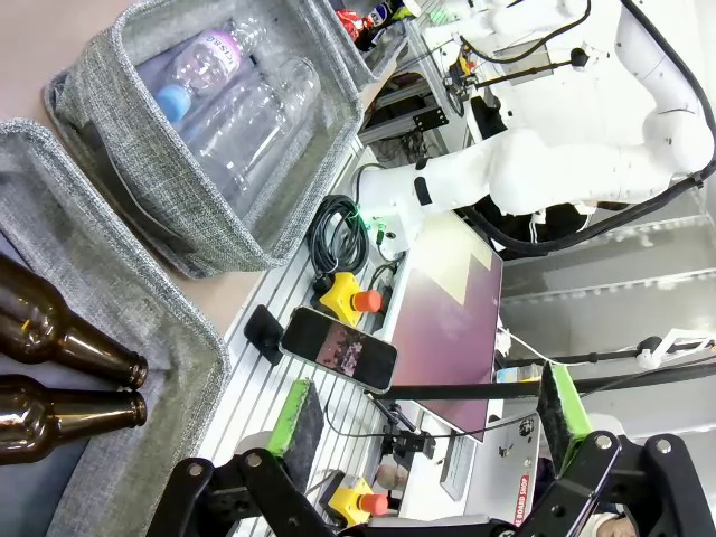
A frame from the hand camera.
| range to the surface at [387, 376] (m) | 0.55 |
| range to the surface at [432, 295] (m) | 0.92 |
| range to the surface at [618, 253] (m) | 2.75 |
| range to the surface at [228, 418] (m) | 0.51 |
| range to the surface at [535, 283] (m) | 3.06 |
